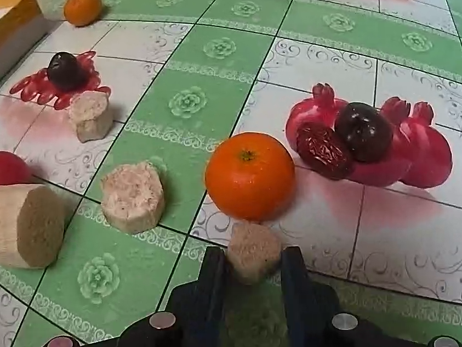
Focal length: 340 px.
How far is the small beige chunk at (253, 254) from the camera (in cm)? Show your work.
True span: about 2.3 cm
Opposite edges: (247, 284), (261, 224)
Apparent span = sqrt((261 - 247)^2 + (284 - 224)^2) = 62 px
Depth = focal length * true span / apparent span = 340 * 2.3 / 62 = 12.6 cm
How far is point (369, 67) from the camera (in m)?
0.19
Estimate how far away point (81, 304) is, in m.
0.12
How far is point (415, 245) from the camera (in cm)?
12.9
